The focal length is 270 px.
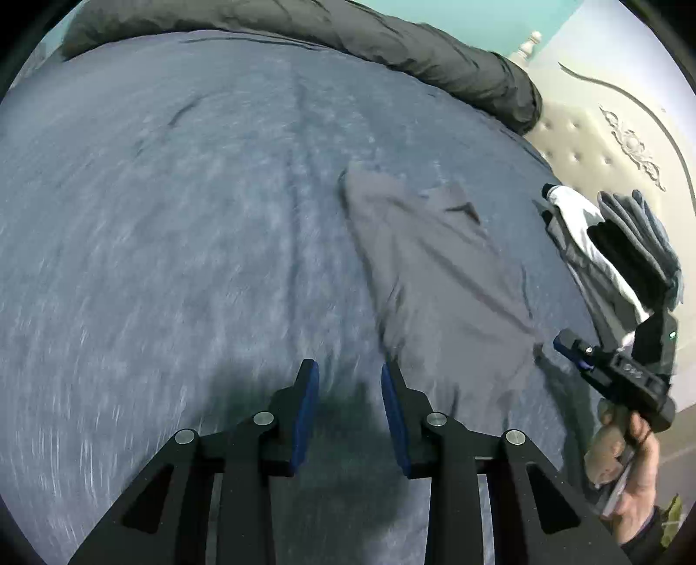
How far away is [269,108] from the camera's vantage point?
0.838 ft

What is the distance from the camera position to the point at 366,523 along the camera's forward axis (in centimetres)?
12.1

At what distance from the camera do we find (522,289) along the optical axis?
0.30m

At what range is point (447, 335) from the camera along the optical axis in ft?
0.67

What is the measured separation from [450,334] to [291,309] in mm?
128

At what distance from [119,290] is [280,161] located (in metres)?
0.17

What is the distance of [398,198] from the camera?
0.26 meters

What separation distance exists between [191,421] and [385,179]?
27.3 cm

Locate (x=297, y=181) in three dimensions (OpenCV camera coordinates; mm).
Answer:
(-45, -99, 212)

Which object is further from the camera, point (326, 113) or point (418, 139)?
point (418, 139)

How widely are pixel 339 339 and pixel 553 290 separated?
1.275ft

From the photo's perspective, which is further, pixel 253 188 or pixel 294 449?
pixel 253 188

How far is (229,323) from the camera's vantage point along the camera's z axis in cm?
14.5

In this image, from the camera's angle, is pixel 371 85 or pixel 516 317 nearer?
pixel 516 317

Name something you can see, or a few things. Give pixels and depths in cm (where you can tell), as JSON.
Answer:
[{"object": "flat grey garment", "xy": [440, 278], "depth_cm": 23.1}, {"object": "rolled dark grey duvet", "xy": [391, 39]}, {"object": "blue-grey patterned bed", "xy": [173, 217], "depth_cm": 15.2}, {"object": "tufted cream headboard", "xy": [578, 144]}]

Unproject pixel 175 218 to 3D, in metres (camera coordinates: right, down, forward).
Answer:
(-0.122, -0.055, 0.153)

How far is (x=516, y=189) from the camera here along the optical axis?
48.3cm

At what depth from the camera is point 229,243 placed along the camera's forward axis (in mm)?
164
